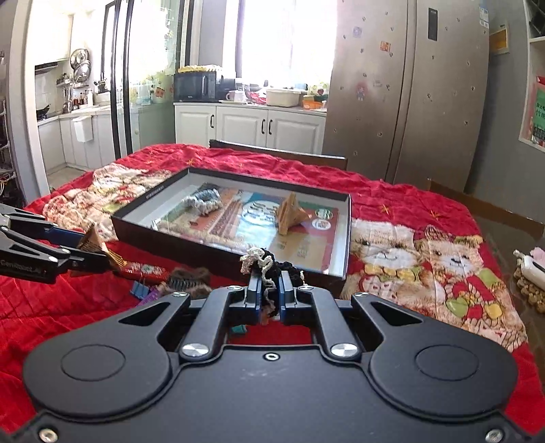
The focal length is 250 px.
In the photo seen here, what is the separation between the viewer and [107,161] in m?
2.35

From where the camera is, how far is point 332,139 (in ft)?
4.51

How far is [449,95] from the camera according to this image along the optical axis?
3.303 ft

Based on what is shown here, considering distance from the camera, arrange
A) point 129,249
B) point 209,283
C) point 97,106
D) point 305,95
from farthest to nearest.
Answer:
point 97,106
point 305,95
point 129,249
point 209,283

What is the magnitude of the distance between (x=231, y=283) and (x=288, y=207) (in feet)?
0.45

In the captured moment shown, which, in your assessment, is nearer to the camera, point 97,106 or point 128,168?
point 128,168

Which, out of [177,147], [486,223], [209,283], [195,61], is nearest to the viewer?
[209,283]

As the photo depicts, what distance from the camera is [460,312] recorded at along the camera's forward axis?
23.6 cm

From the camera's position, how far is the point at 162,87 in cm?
194.8

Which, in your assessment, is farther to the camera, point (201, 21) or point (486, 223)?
point (201, 21)

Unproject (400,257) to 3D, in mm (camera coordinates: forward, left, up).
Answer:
(337, -191, -63)

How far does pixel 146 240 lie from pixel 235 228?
0.13 m

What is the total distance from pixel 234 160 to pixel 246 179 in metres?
0.19

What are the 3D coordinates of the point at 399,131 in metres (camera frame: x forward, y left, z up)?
(1.208, -0.698, 0.453)

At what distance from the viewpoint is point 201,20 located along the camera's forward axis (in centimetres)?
190.1

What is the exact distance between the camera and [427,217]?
43.9cm

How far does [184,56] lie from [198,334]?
2652 mm

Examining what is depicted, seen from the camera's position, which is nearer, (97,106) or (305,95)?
(305,95)

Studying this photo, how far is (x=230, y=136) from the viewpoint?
77.47 inches

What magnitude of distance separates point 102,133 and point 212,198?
263.1 centimetres

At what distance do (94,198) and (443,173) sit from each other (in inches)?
61.51

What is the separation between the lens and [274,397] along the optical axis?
41 millimetres

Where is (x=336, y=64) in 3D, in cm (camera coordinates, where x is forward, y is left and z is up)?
(116.5, -35.0, 80.9)
